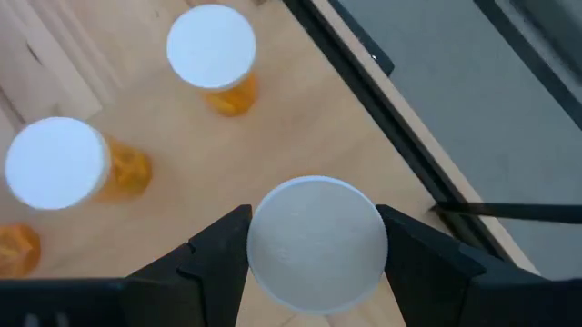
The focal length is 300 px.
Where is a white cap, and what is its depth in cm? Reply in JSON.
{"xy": [57, 159], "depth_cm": 14.3}
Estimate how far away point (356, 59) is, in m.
0.247
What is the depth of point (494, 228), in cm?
24.4
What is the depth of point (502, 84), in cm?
118.2
